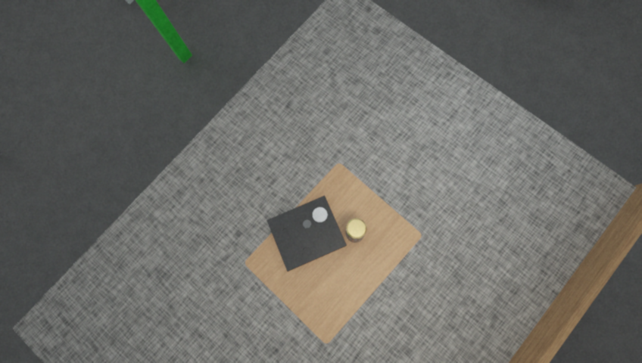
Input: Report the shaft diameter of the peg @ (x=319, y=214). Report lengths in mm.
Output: 43
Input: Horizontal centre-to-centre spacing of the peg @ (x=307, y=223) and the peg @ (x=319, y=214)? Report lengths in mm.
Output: 45
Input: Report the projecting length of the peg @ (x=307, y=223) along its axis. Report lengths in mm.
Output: 8
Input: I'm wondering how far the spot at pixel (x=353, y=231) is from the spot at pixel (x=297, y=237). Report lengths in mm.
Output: 198
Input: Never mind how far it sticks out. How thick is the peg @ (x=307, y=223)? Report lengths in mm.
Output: 24
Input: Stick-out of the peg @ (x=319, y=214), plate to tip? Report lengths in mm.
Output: 7
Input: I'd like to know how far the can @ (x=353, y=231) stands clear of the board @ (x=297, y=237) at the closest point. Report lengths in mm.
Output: 9
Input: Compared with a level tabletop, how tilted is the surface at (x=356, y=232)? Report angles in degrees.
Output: 1
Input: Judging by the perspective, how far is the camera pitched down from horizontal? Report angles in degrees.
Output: 77
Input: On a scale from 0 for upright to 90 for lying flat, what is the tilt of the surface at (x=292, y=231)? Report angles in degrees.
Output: 88
